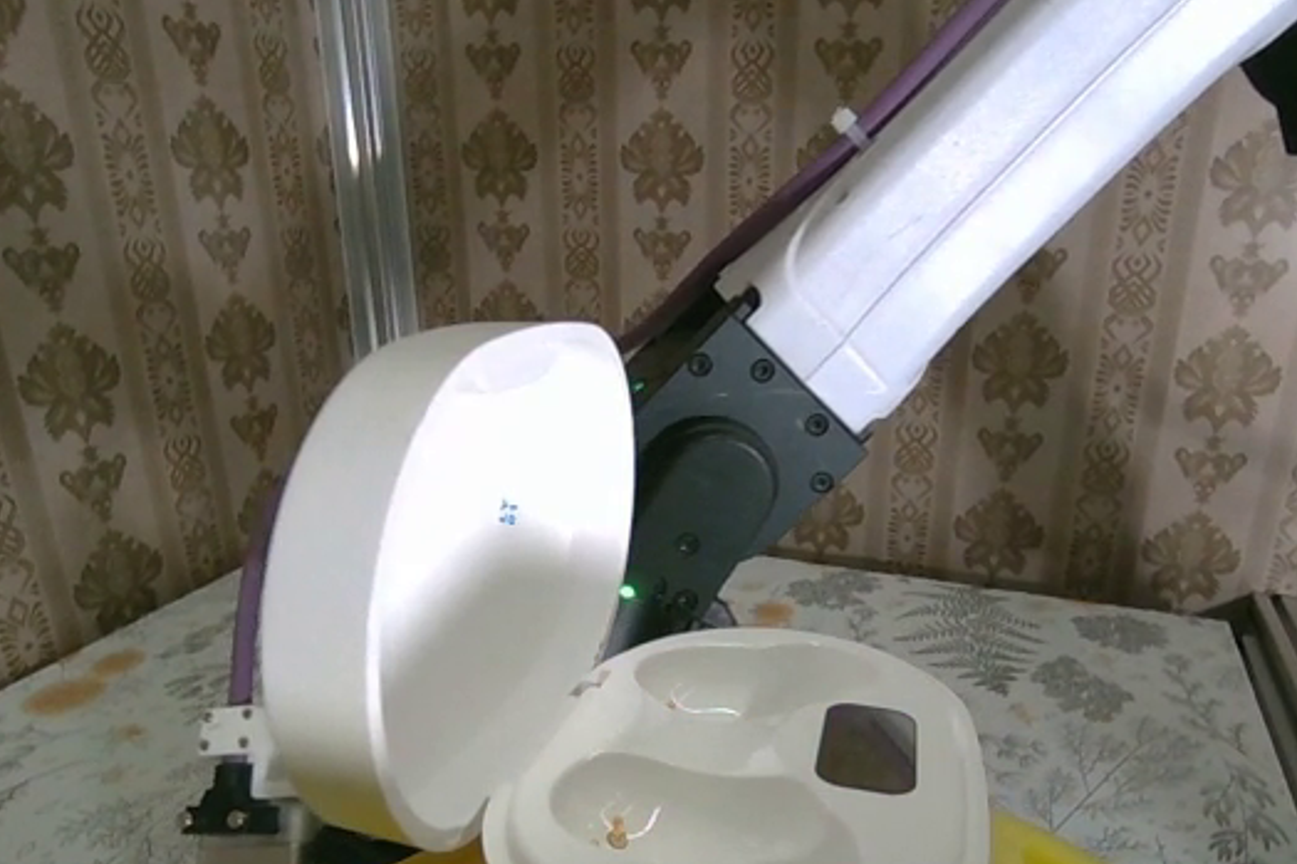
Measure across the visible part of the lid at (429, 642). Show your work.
True size ≈ 3.8 cm
Edge pixels: (391, 839), (493, 324)
Apparent size = √((493 − 391)² + (839 − 324)²) = 525 px
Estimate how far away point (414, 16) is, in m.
0.76
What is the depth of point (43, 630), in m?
0.60
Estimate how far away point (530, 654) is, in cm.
9.5
